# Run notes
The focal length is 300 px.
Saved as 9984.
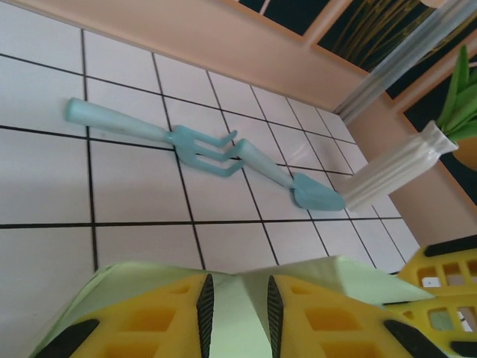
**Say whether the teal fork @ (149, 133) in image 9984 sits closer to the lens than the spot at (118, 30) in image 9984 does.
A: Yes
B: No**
A

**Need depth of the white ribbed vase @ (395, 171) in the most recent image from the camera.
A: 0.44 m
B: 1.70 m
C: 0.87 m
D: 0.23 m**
A

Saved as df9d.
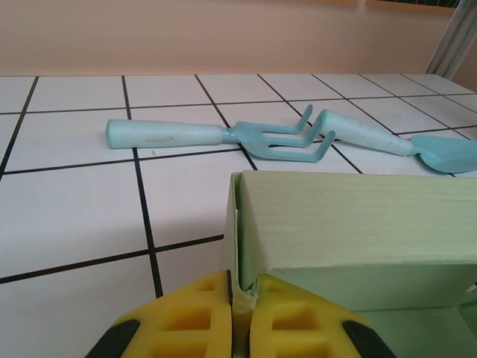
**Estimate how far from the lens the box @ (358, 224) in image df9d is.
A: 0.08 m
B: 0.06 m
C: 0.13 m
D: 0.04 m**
A

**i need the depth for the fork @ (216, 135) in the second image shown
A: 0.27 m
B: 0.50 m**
A

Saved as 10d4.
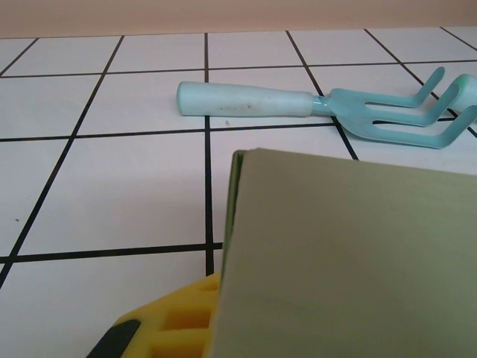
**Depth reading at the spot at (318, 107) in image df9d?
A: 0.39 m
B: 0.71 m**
A

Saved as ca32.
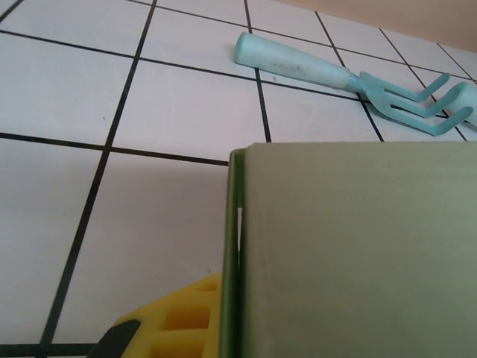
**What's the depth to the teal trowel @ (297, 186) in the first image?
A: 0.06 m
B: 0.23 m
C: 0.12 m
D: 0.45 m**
D

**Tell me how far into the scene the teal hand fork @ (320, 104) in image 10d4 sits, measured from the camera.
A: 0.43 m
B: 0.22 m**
B

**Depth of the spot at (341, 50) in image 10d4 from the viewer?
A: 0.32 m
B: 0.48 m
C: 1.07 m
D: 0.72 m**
A

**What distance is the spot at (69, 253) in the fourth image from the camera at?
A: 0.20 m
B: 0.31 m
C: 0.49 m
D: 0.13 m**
D

